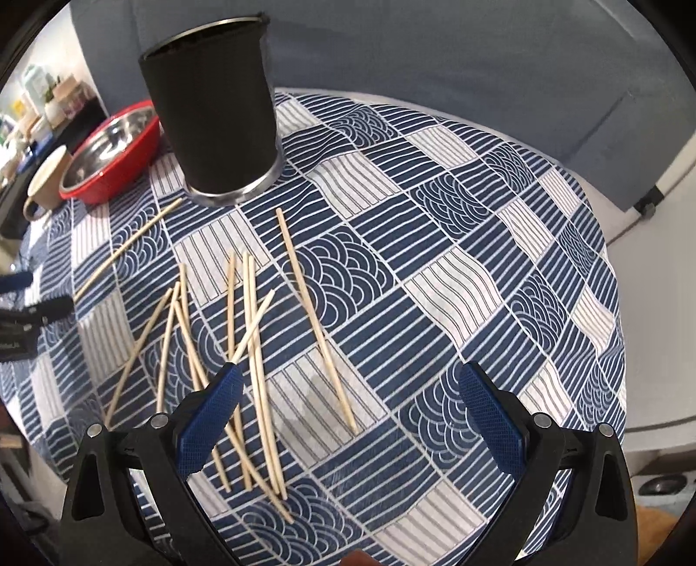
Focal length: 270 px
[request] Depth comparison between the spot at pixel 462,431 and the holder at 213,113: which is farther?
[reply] the spot at pixel 462,431
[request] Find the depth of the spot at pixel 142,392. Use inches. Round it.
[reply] 6 in
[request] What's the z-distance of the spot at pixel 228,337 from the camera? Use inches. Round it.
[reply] 7 in
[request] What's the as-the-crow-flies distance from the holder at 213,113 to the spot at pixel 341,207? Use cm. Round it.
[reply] 14 cm
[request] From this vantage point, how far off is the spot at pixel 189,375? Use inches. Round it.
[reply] 7 in
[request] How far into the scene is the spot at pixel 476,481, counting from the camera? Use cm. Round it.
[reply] 16 cm
